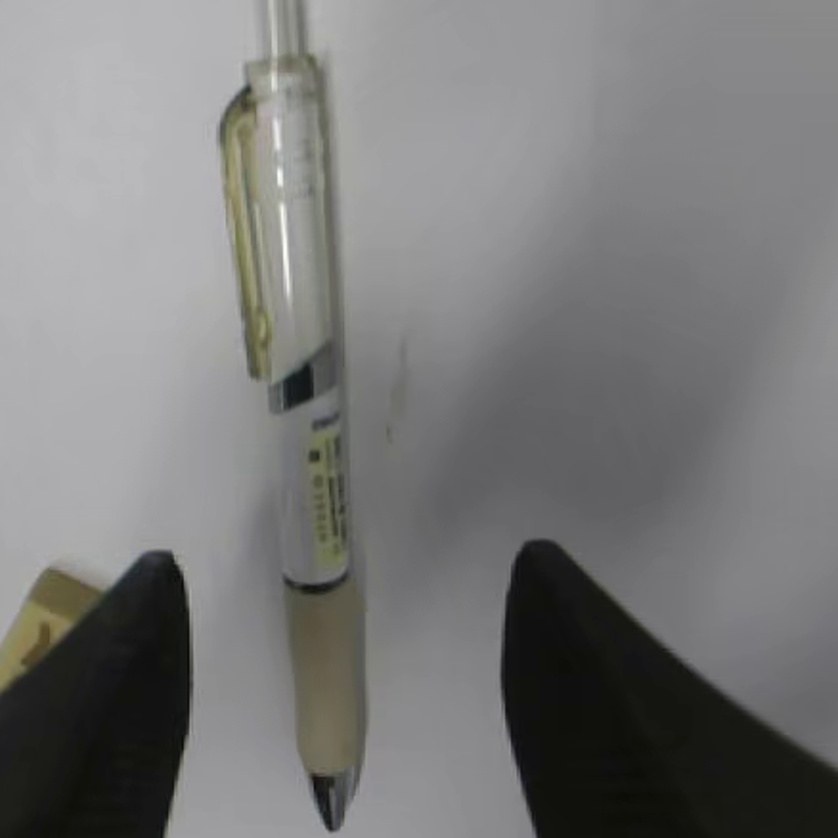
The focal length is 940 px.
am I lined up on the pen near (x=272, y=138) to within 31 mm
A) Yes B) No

B

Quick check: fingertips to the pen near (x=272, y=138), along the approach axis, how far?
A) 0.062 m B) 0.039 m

B

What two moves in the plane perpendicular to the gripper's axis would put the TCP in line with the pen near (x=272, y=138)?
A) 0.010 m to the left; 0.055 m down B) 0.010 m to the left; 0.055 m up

B

